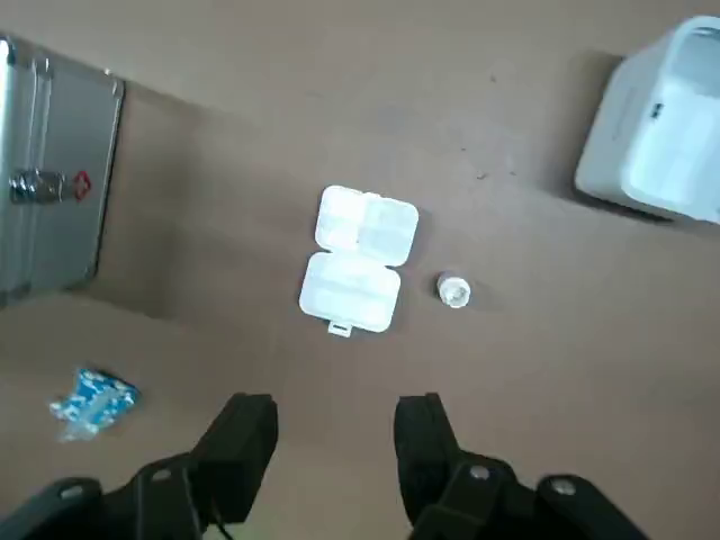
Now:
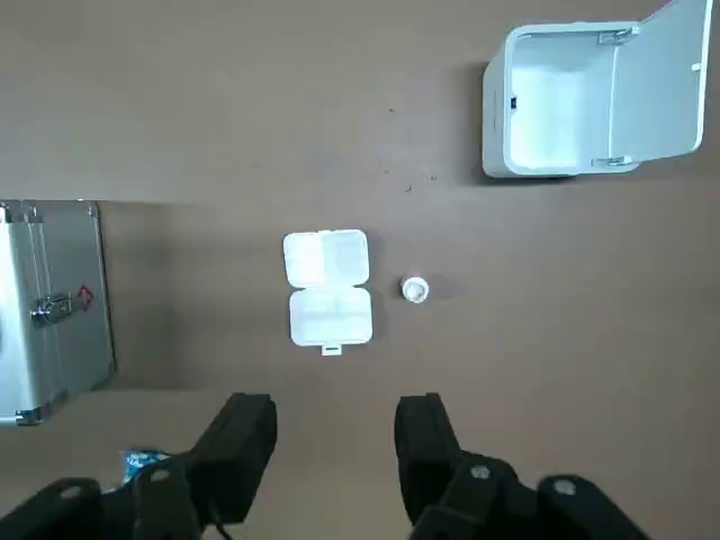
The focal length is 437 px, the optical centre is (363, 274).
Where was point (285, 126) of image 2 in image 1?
[366, 61]
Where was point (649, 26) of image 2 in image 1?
out of view
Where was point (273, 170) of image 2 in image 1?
[337, 107]
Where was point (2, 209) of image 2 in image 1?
[6, 47]
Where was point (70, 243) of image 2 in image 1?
[81, 117]
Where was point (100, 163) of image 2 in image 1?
[142, 38]
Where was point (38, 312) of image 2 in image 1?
[20, 184]
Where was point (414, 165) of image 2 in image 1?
[497, 152]
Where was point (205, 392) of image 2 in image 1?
[185, 331]
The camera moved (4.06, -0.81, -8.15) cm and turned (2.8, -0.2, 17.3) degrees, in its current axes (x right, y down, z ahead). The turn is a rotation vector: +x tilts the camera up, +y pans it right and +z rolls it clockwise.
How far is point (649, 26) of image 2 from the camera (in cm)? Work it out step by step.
Same point in image 1: out of view, so can't triangulate
Depth by eye ~ 42.1 cm
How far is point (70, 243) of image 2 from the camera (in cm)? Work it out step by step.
Same point in image 1: (81, 117)
Lens distortion: small
Corrected for the turn = (81, 117) rotated by (-2.8, 0.2, -17.3) degrees = (56, 230)
Disparity in x = 56 - 70 = -14 px
Pixels from centre = 56 - 363 = -307 px
Depth = (focal length * move right - pixels from centre * move ahead) / disparity = (437 * 4.06 - (-307) * (-8.15)) / (-14) = (1774.22 - 2502.05) / (-14) = -727.83 / (-14) = 52.0 cm
